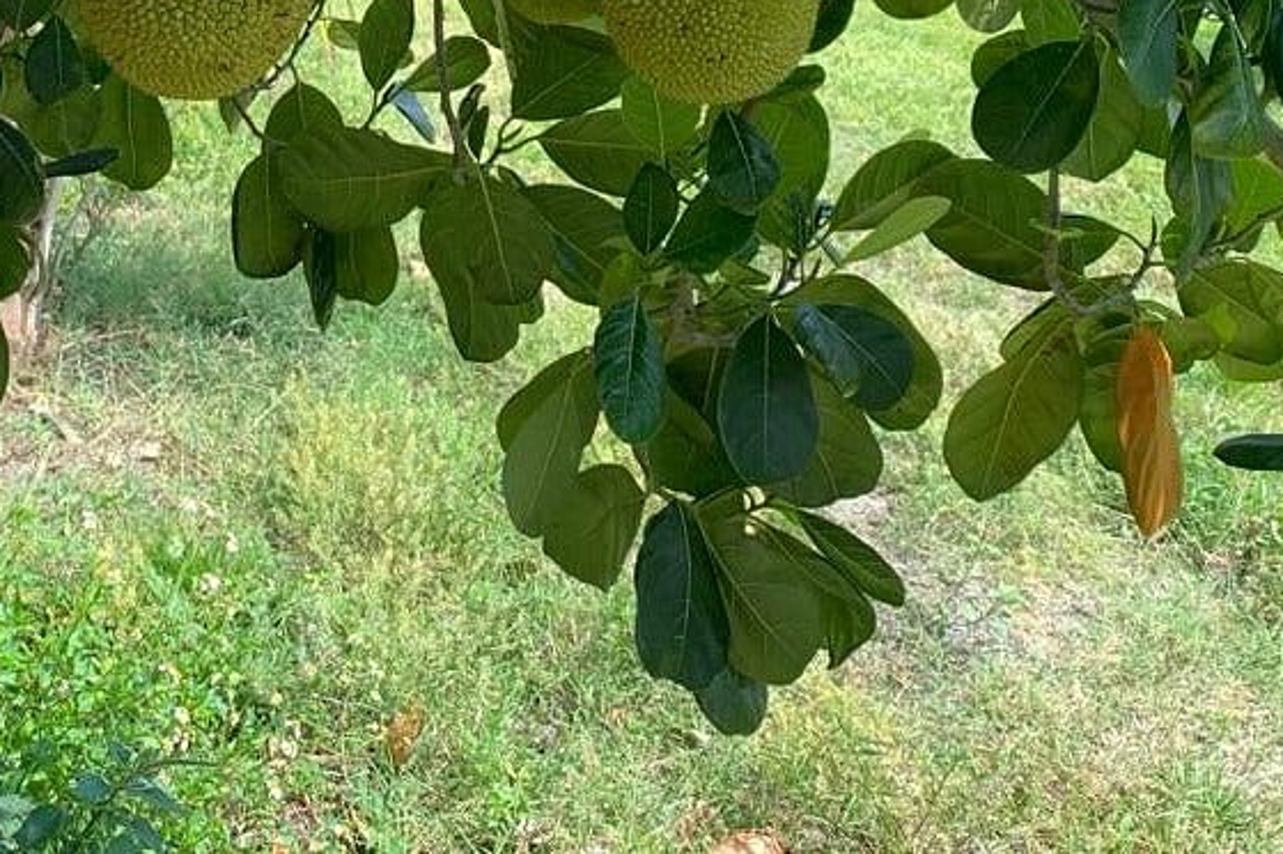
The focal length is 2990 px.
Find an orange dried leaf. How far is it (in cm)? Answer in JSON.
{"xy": [1148, 430], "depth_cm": 239.0}
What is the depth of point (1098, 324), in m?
2.642
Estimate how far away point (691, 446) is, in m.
2.556
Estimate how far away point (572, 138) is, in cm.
260.3
